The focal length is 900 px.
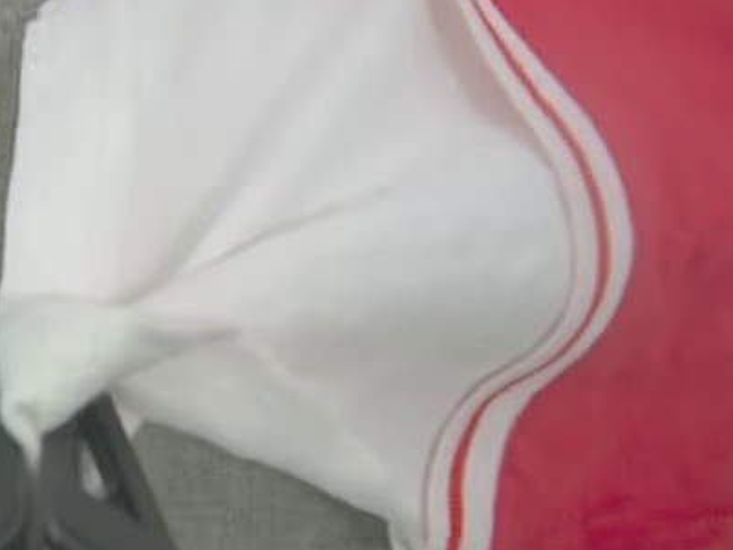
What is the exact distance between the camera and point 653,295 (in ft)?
0.551

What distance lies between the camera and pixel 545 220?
0.496ft

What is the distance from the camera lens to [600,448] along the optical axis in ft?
0.553

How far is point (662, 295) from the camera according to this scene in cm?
16.9

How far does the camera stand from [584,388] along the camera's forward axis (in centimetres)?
16.6

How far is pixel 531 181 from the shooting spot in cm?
15.1

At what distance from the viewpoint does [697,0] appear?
19.3 centimetres

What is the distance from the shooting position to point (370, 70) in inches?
5.85

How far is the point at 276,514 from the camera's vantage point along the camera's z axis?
165mm

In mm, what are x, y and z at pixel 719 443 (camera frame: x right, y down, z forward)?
(56, 28, 178)

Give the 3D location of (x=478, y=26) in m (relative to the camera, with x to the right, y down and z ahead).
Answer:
(0.017, -0.041, 0.157)
